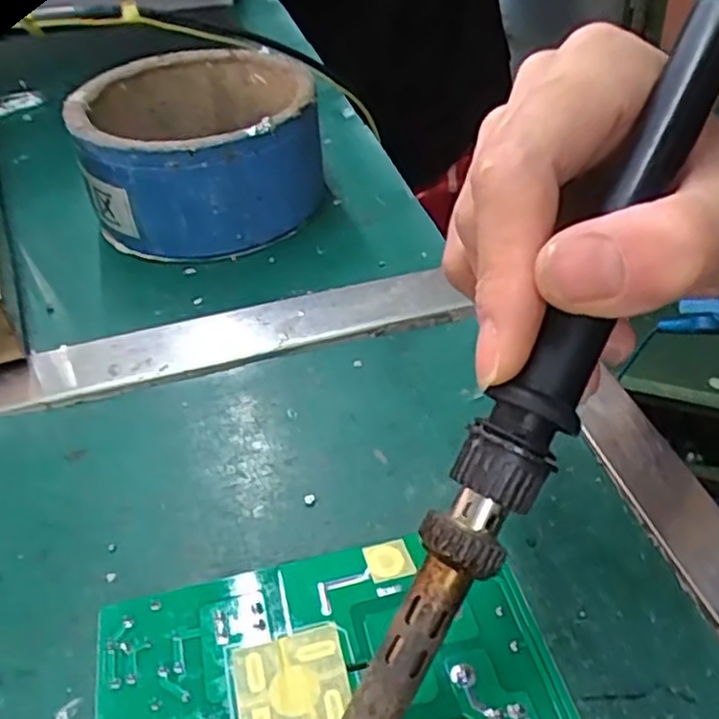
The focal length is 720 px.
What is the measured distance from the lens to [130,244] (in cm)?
35.9

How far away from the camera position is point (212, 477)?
10.30 inches

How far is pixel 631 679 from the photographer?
0.661 feet

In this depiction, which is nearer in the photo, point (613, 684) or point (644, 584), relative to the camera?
point (613, 684)

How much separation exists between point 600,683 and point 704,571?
47mm

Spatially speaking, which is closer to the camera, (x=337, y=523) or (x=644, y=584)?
(x=644, y=584)

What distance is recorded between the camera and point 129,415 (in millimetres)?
287

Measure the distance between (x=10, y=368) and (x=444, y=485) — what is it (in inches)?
7.30

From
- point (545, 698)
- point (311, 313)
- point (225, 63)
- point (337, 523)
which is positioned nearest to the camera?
point (545, 698)

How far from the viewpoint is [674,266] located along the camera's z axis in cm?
13.9

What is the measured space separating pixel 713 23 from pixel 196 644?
0.20 metres

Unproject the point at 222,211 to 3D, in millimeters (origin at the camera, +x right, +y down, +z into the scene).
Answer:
(-64, -70, 341)

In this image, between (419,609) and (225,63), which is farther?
(225,63)

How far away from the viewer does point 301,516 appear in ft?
0.81

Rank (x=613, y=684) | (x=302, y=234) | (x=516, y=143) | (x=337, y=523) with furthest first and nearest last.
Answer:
(x=302, y=234) → (x=337, y=523) → (x=613, y=684) → (x=516, y=143)

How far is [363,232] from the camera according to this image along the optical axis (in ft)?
1.23

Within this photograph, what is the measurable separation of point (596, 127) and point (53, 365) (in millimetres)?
237

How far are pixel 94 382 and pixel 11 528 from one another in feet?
0.22

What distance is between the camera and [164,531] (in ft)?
0.81

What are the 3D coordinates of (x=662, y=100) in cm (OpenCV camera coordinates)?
(6.8, -5.8, 16.3)

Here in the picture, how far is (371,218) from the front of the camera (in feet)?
1.26

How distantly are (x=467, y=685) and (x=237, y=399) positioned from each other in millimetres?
149

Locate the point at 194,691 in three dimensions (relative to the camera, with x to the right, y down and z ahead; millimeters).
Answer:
(-41, 83, 182)
